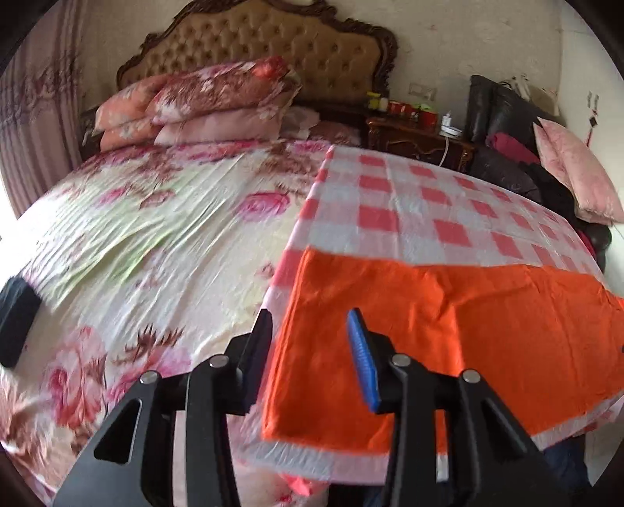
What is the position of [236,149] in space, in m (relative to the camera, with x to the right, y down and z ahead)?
(-0.294, -0.421, 0.845)

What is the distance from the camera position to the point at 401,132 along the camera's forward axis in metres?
0.927

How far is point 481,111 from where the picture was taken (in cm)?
87.8

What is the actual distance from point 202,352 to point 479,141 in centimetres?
145.9

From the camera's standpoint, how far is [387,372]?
72mm

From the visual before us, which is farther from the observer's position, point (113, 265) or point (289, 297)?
point (113, 265)

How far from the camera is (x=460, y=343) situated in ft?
0.568

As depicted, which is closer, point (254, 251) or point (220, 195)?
point (254, 251)

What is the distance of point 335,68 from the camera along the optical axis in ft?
3.419

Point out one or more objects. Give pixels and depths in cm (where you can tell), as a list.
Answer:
- bed [156,242]: 44.1 cm
- orange pants [449,324]: 19.2 cm
- pink-and-white checked cloth [410,203]: 35.7 cm
- tufted headboard [273,47]

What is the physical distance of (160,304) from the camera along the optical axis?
338mm

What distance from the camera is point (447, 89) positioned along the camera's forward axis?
1.032 m

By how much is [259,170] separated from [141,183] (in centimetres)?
43.6

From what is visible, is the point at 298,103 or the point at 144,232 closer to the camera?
the point at 144,232

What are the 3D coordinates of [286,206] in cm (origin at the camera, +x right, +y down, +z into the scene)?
(-6.0, -11.8, 55.1)

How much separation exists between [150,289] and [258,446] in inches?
13.76

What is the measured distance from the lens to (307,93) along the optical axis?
1.171 meters

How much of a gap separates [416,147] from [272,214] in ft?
2.694
